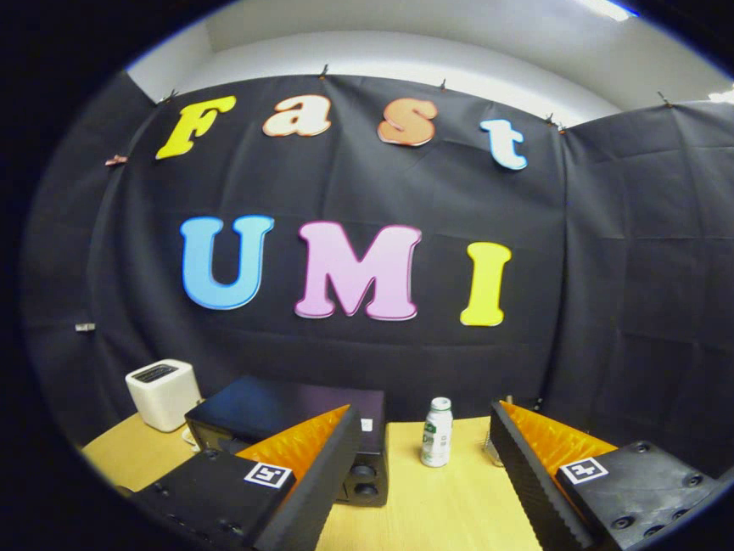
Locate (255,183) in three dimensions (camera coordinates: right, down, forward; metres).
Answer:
(-0.374, -0.338, 0.811)

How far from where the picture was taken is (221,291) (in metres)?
0.783

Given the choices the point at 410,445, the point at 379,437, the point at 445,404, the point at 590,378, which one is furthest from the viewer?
the point at 590,378

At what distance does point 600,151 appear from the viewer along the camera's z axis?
74.5 centimetres

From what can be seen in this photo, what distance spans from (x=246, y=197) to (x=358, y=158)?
1.274 ft

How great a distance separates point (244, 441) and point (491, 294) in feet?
2.803

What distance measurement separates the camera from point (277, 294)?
31.58 inches

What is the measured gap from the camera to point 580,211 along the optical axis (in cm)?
84.6

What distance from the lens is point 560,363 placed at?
837 mm

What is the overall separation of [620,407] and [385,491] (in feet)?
2.918

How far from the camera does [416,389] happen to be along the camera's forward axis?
82.4cm

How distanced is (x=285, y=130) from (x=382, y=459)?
107.1 centimetres

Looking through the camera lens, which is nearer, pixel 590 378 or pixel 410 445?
pixel 410 445

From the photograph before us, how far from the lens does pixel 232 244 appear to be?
79.4 cm

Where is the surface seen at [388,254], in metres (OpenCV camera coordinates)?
(0.062, -0.074, 0.839)

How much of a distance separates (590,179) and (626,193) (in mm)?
196

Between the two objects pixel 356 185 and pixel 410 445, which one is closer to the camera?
pixel 410 445

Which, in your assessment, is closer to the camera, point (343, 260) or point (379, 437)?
point (379, 437)

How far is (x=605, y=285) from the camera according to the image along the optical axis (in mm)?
719

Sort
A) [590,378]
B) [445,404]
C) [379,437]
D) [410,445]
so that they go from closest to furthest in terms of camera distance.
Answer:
1. [379,437]
2. [445,404]
3. [410,445]
4. [590,378]

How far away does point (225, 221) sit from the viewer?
31.28 inches

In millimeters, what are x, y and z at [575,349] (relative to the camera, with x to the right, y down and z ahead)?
(772, 317, 795)

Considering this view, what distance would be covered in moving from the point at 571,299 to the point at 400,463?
2.905 feet
